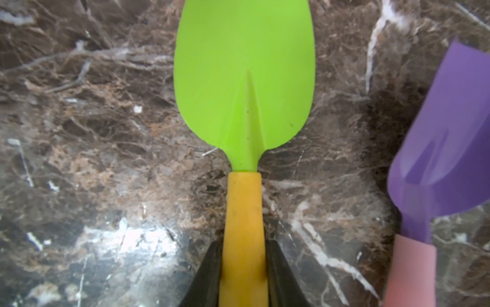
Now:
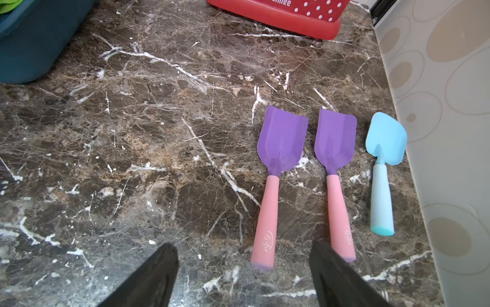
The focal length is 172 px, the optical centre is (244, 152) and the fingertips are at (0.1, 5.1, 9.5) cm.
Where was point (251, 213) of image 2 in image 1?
[354, 305]
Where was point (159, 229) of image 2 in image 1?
out of view
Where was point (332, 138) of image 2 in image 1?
out of view
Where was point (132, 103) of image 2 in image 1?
[44, 53]
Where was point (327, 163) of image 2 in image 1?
out of view
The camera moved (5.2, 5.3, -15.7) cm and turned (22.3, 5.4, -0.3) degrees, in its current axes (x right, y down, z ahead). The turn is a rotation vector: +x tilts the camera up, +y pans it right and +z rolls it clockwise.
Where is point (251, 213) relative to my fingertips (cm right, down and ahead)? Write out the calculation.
Same point in image 1: (354, 305)
Lens distortion: small
With the camera's turn undone = (354, 305) rotated by (-22.3, -5.4, 0.3) degrees = (393, 478)
Parallax in y = 478 - 213 = 265 px
Pixels from centre = 478 - 152 = 326 px
Depth = (focal length · move down - pixels from centre · move ahead) / parallax = (172 · 5.3 - 326 · (-15.7)) / 265 = (911.6 - (-5118.2)) / 265 = 6029.8 / 265 = 22.8 cm
Right of the camera ≈ 1.0 cm
Down from the camera ≈ 7.5 cm
Offset = (right, down, depth) - fingertips = (1.0, 7.5, 22.8) - (0.1, 5.1, 9.5) = (0.9, 2.4, 13.3) cm
Between the fingers? no
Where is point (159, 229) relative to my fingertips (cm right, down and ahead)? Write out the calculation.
Same point in image 1: out of view, so can't triangulate
Depth by eye ≈ 20.3 cm
Right of the camera ≈ -10.1 cm
Down from the camera ≈ 8.5 cm
Offset = (right, down, depth) - fingertips = (-10.1, 8.5, 20.3) - (0.1, 5.1, 9.5) = (-10.2, 3.4, 10.8) cm
Between the fingers? no
